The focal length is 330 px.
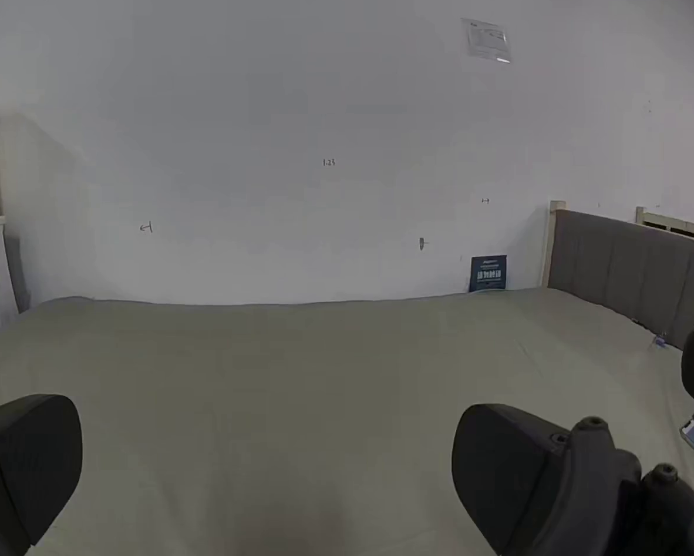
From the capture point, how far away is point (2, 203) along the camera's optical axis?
811mm

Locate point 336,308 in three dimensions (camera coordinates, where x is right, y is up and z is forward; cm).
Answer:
(-3.1, -9.8, 106.8)

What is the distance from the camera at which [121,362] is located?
0.64 m

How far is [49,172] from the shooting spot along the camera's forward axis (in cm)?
84.2

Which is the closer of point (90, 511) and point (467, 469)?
point (467, 469)

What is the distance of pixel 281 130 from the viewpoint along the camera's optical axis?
3.269ft

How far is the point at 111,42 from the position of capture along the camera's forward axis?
758 millimetres

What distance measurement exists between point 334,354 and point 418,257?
58.1 cm

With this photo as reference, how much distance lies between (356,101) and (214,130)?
48.7 centimetres

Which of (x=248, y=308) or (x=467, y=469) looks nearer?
(x=467, y=469)

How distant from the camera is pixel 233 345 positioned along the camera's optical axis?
0.79 meters

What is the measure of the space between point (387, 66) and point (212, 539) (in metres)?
1.29

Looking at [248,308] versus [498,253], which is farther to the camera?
[498,253]

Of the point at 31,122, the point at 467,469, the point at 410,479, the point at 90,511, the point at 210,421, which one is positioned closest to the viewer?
the point at 467,469

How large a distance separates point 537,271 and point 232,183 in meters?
1.30

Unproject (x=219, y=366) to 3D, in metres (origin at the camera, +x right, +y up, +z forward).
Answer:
(-0.275, -0.202, 0.687)

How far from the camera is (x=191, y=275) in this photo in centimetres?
107.1

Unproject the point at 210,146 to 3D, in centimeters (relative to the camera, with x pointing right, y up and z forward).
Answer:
(-43.4, 43.0, 96.2)

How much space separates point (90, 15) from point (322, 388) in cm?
145.8

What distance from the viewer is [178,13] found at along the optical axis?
0.79 metres

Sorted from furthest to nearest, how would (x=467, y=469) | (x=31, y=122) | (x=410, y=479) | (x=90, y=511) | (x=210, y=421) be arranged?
(x=31, y=122) > (x=210, y=421) > (x=410, y=479) > (x=90, y=511) > (x=467, y=469)

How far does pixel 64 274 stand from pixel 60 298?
0.10m

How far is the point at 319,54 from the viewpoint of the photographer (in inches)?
37.21
